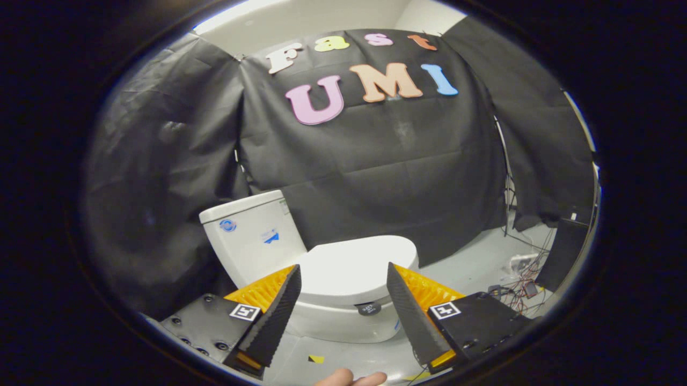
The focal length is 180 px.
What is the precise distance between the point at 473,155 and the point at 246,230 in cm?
105.4

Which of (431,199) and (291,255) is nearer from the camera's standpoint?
(291,255)

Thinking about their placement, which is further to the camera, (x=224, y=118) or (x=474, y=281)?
(x=224, y=118)

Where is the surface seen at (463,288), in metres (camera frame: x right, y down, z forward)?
(0.466, 0.407, 0.507)

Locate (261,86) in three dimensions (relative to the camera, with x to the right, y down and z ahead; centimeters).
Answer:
(-52.3, -79.4, 74.7)

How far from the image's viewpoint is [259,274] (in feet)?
1.442

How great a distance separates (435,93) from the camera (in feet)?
2.221

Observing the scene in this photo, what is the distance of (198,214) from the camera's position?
468 mm

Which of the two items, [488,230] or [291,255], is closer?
[291,255]

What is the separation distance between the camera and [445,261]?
2.566 ft

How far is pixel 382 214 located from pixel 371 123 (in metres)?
0.494

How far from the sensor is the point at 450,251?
830mm

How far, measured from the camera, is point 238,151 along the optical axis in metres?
0.789

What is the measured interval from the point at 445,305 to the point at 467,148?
93.2cm

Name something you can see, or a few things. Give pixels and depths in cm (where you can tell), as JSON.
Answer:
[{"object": "white ceramic toilet bowl", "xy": [336, 325]}, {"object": "white rectangular cistern", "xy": [247, 232], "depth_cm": 45.8}, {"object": "small dark round button-like fitting", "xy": [369, 307]}, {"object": "black cloth wall", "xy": [376, 161], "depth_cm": 76.8}, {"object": "pale grey floor", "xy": [467, 267], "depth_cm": 63.5}]

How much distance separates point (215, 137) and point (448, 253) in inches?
54.91

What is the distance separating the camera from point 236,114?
71.8cm

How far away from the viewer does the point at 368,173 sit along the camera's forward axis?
0.781 m
